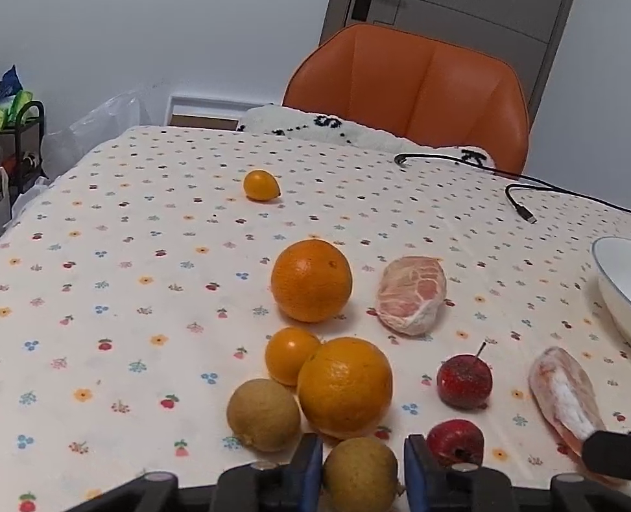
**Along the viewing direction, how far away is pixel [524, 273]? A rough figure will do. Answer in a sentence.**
Relative to the camera, pixel [524, 273] sits at a depth of 35 centimeters.

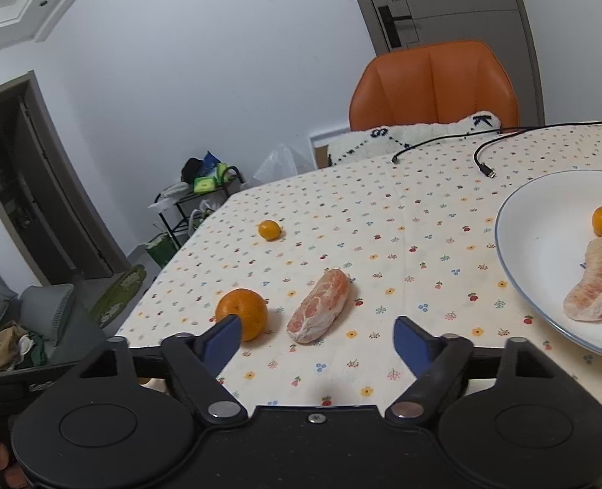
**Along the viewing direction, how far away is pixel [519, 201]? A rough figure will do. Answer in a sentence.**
Relative to the camera, pixel [519, 201] sits at a depth of 20 centimeters.

